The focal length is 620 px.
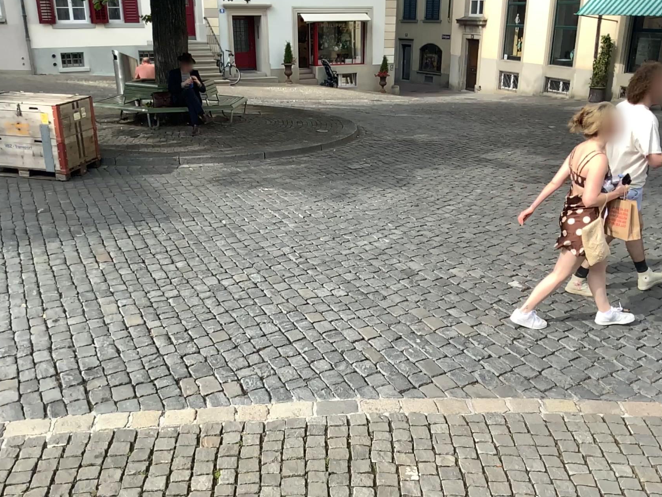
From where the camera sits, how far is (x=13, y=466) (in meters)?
3.12

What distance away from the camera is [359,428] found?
11.4 feet

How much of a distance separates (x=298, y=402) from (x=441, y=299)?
174 cm

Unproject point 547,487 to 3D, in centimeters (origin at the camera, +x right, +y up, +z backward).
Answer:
(105, -116, -302)

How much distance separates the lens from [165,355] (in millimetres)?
4158

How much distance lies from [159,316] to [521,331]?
265cm

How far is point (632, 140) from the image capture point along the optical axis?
458cm

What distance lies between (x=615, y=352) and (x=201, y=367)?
280 cm

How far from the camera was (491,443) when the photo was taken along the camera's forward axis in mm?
3368

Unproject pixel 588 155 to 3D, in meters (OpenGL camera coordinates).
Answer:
(1.72, 0.62, -4.15)

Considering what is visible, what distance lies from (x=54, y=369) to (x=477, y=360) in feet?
8.99

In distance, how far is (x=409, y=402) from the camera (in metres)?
3.75

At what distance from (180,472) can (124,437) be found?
1.51ft

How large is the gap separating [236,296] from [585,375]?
8.56ft

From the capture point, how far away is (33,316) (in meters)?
4.61

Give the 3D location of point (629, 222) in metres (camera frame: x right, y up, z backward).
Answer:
(2.05, 0.17, -4.26)

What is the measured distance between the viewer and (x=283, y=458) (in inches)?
127

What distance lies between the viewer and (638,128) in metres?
4.57
